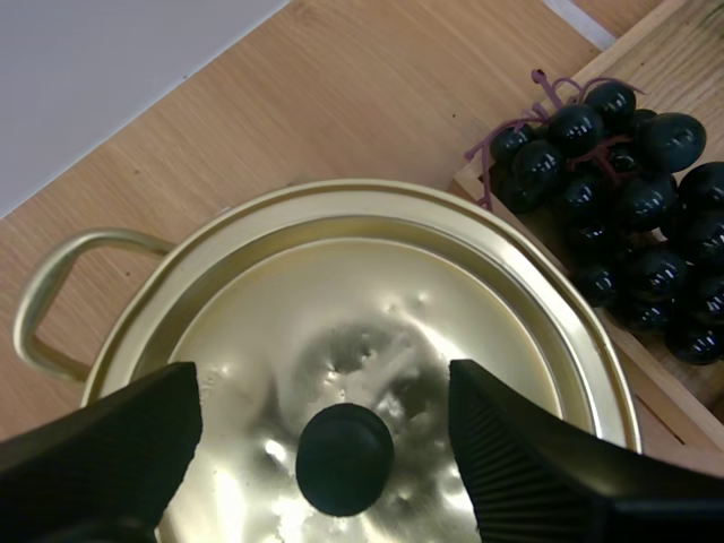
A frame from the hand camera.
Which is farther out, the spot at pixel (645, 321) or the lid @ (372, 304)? The spot at pixel (645, 321)
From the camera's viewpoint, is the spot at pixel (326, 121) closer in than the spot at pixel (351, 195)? No
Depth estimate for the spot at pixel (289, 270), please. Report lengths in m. 0.150 metres
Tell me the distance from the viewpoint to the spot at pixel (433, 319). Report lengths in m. 0.143 metres
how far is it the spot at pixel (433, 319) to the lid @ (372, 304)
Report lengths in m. 0.020 metres
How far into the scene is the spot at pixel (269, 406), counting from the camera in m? 0.136 metres
